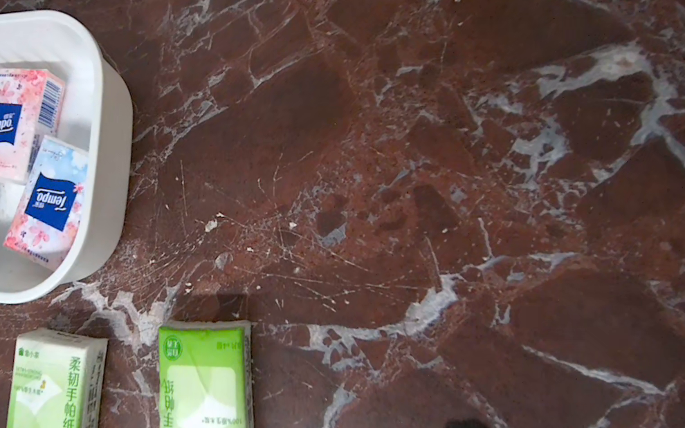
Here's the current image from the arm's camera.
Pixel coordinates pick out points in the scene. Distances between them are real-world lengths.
(1) Between the point at (254, 425) and the point at (214, 391), what's the distance?
Solution: 4.1 centimetres
(2) Tell me how far into the scene the point at (65, 338) sits, measured from the camera.
Solution: 27.2 centimetres
(3) depth of the point at (614, 318)
Solution: 28.1 centimetres
(4) Now find how far the point at (15, 238) is from the point at (65, 338).
Solution: 6.9 centimetres
(5) Which lies at the greater depth: the point at (504, 89) or the point at (214, 391)?
Solution: the point at (504, 89)
